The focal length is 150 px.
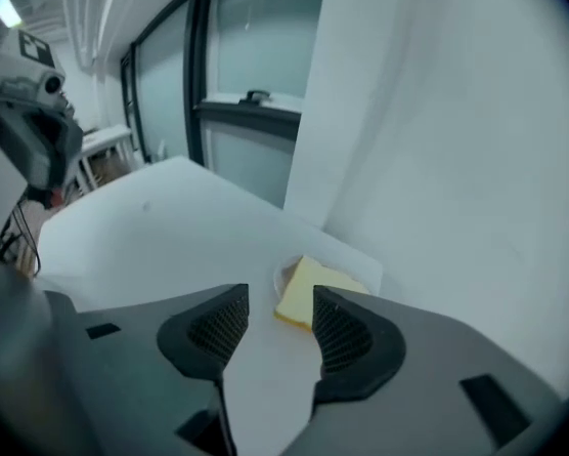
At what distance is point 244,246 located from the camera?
315 millimetres

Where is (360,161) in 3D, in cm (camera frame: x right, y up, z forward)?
(13.6, 11.6, 24.4)

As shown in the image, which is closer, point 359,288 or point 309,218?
point 359,288

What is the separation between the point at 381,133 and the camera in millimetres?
205

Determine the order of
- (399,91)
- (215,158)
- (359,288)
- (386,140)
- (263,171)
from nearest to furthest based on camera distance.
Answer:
(399,91), (386,140), (359,288), (263,171), (215,158)

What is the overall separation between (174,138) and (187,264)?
163.6 cm

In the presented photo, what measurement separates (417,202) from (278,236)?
0.29 m

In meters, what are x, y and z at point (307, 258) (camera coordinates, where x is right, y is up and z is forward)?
(0.040, -0.054, 0.268)

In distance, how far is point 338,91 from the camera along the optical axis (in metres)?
0.18

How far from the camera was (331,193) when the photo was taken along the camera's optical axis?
303 mm

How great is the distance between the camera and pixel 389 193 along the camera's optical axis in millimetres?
261

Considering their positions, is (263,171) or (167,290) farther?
(263,171)

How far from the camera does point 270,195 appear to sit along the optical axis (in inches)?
36.63

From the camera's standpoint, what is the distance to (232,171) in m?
0.99

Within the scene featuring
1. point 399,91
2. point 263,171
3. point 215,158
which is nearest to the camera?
point 399,91

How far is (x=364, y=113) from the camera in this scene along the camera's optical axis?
0.18 meters

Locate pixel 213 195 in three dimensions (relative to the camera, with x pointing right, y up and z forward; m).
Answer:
(-0.205, 0.092, 0.413)

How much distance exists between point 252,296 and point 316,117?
1.061 feet

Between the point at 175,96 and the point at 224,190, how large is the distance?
130.6 cm

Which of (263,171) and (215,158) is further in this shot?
(215,158)

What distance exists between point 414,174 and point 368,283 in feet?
0.74

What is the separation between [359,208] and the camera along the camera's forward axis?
12.29 inches

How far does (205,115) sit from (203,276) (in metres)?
0.96
